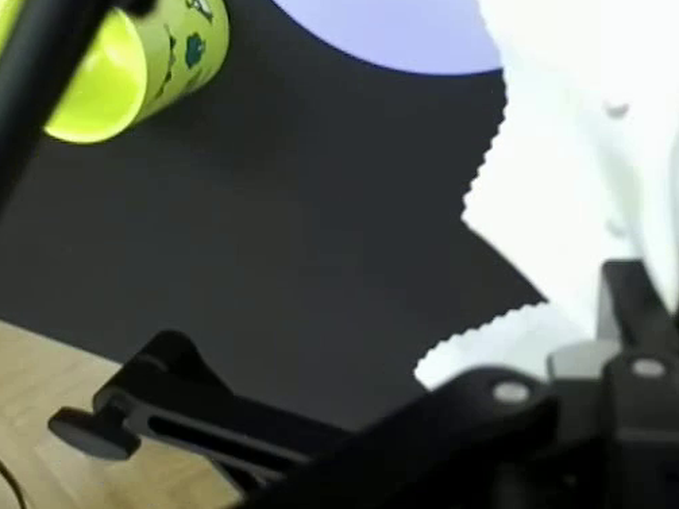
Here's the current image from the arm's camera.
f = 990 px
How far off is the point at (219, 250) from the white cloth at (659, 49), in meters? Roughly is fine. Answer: 0.50 m
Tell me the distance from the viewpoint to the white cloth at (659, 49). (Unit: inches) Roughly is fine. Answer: 7 in
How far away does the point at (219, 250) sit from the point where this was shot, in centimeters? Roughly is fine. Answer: 65 cm
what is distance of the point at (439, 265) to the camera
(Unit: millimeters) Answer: 598 mm
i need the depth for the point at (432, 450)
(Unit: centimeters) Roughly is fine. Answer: 11 cm
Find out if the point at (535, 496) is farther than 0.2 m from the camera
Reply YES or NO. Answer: NO
